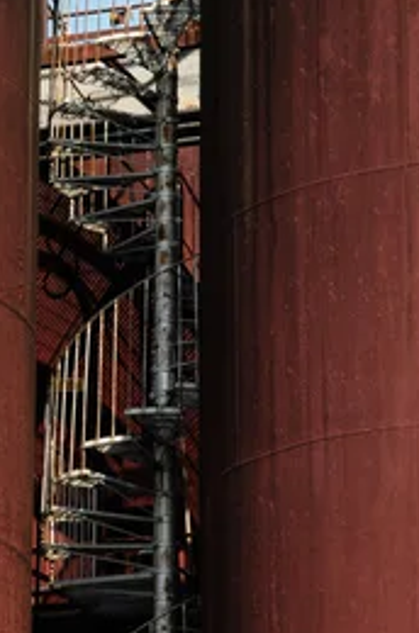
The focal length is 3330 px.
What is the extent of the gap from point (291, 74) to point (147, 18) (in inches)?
313

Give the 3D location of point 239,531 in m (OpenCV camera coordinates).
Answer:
(0.26, 1.83, 28.44)

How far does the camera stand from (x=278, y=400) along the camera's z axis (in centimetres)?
2825

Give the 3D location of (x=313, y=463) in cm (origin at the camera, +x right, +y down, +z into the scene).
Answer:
(86, 123, 2787)

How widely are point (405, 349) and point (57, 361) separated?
9.29m

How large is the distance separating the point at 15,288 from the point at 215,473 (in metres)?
3.16

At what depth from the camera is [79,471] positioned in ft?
113

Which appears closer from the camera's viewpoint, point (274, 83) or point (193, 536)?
point (274, 83)

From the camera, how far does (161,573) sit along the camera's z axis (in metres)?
33.9

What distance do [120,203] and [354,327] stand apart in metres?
10.3

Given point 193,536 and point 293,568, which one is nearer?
point 293,568

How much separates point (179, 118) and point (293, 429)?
9052 millimetres

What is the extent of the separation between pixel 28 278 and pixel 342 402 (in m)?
4.80

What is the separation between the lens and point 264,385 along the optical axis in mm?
28429

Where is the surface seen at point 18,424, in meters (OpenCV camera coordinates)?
(-1.77, 1.01, 30.96)

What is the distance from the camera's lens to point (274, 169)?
2893 centimetres

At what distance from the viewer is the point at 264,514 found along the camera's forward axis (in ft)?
92.4

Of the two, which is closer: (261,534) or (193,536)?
(261,534)

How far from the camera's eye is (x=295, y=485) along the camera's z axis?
28.0 meters

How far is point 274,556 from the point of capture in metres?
27.9

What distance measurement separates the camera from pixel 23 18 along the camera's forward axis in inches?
1254
